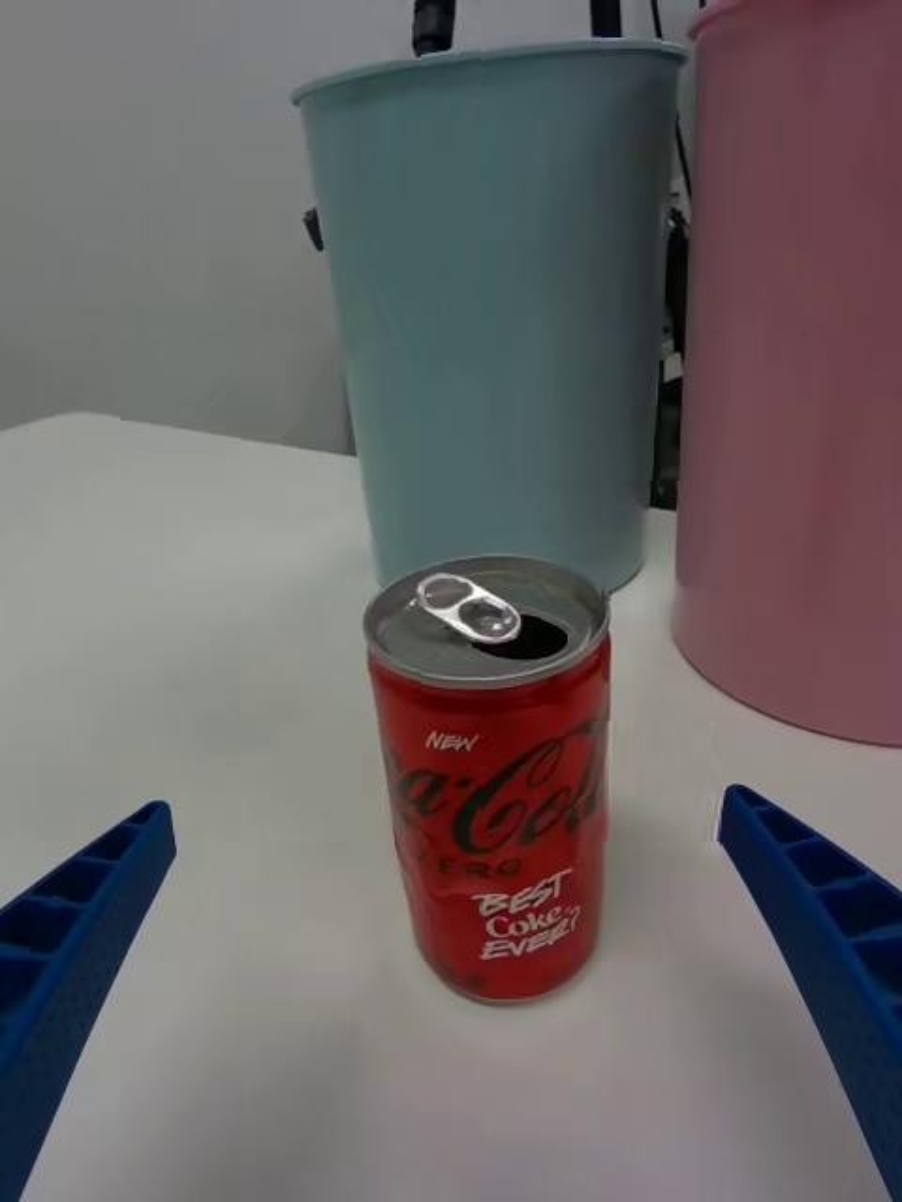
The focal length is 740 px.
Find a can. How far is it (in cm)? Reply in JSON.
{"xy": [493, 707], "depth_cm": 13.8}
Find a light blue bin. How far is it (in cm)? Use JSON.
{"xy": [498, 273], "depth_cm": 27.6}
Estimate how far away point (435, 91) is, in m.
0.245
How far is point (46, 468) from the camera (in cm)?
62.7
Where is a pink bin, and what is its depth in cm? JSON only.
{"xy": [790, 539], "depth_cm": 24.1}
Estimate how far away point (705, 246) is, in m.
0.238
